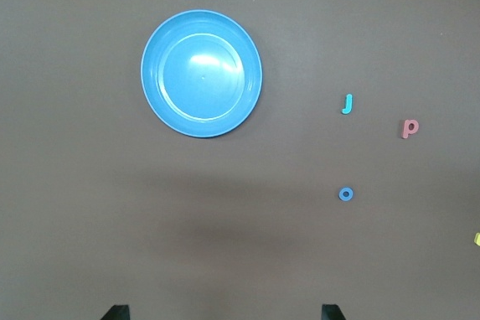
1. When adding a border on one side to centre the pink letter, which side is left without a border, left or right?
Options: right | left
left
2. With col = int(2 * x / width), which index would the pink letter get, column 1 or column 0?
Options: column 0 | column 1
column 1
